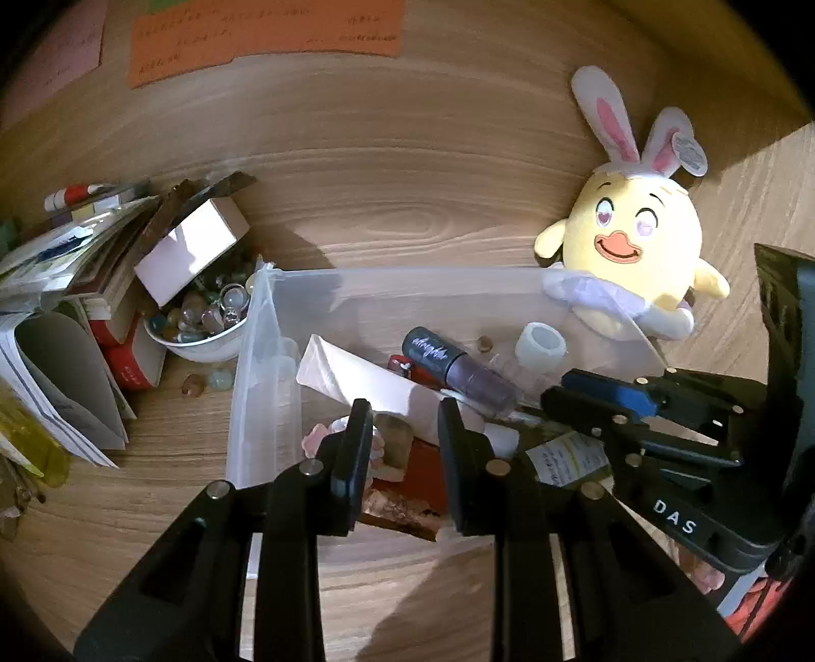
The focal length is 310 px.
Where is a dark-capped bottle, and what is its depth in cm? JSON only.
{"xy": [454, 364], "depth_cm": 19.9}
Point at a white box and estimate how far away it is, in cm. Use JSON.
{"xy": [189, 250], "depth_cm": 15.3}
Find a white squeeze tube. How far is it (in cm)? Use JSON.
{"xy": [367, 377], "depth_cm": 18.5}
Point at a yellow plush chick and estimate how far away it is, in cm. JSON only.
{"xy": [632, 245], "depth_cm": 21.5}
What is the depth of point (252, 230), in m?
0.23
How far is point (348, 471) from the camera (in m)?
0.08
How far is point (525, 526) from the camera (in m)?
0.06
